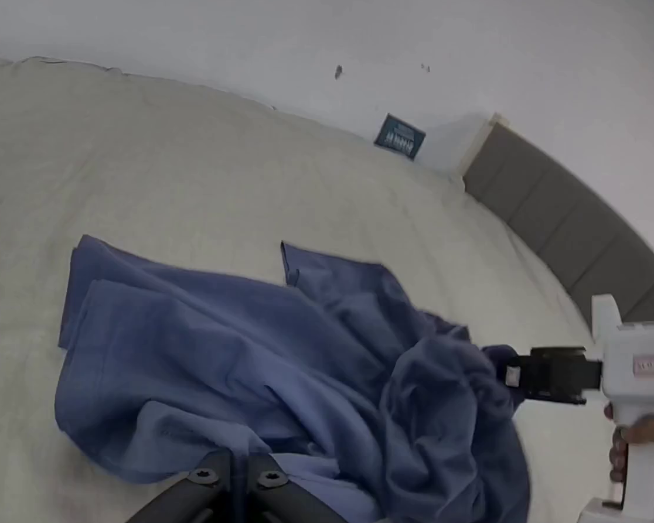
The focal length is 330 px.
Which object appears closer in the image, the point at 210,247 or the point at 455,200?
the point at 210,247

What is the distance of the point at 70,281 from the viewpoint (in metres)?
0.182

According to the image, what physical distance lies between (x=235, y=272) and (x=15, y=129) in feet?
1.326

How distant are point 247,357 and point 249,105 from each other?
0.830 metres

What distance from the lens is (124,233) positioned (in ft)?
0.858

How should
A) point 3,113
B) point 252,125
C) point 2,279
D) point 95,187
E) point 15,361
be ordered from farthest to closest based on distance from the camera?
point 252,125, point 3,113, point 95,187, point 2,279, point 15,361

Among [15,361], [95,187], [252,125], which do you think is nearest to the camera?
[15,361]

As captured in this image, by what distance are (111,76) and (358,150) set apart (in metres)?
0.678

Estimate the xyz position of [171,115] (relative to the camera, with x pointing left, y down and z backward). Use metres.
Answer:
(0.274, -0.286, -0.545)

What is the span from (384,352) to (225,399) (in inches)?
5.78

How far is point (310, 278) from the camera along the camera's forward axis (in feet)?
1.062

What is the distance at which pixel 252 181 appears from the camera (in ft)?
1.465

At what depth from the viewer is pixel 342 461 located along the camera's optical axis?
0.183 meters

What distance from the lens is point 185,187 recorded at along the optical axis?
14.19 inches

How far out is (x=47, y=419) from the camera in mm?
125

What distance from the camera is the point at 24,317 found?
15.8 centimetres

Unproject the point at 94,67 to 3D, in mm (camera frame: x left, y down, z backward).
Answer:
(604, -588, -685)

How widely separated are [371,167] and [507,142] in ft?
2.063

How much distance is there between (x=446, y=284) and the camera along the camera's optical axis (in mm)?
490

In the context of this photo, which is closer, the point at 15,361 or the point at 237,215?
the point at 15,361

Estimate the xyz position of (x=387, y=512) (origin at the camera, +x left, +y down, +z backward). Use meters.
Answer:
(-0.049, 0.156, -0.173)

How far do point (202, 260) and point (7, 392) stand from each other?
195mm

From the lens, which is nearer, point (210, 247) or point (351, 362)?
point (351, 362)
